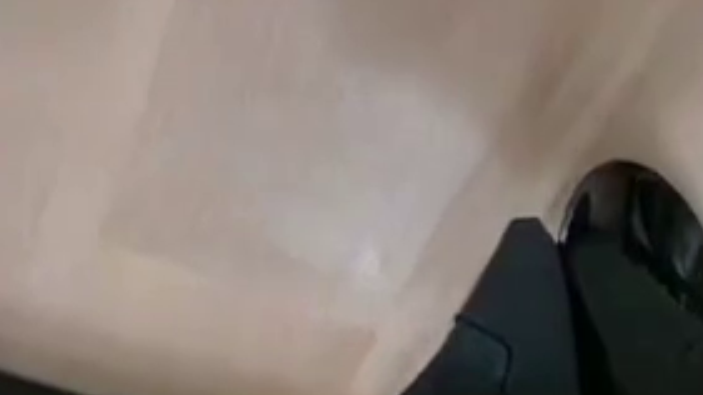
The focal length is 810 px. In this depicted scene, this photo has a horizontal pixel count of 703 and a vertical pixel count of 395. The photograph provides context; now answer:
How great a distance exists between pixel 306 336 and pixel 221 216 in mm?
27

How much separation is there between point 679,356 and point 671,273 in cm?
4.6

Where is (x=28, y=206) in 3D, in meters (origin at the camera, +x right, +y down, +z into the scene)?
(-0.048, 0.001, 0.135)

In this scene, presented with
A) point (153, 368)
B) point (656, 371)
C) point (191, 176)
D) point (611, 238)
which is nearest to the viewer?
point (656, 371)

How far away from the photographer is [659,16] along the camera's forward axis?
0.10 metres

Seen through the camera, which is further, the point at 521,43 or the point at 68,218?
the point at 68,218

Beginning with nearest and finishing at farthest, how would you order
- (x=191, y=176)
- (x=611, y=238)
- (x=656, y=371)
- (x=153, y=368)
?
1. (x=656, y=371)
2. (x=611, y=238)
3. (x=191, y=176)
4. (x=153, y=368)

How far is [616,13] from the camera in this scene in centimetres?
10.5

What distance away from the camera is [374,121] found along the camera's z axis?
0.390 feet

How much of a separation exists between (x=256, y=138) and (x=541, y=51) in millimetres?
44

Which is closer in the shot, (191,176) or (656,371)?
(656,371)

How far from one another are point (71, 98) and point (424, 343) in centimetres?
6.7

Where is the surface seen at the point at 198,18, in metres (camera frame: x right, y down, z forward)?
(-0.020, -0.025, 0.114)

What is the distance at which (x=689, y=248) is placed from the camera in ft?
0.37

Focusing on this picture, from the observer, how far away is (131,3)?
0.375 ft

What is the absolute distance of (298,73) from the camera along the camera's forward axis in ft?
0.38

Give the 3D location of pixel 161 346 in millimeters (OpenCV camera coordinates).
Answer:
(-31, 25, 148)

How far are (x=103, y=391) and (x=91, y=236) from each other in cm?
3.3

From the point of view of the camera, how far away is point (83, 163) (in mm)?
130

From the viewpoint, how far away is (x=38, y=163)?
0.13 meters

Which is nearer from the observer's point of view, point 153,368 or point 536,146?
point 536,146

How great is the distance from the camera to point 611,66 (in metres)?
0.11
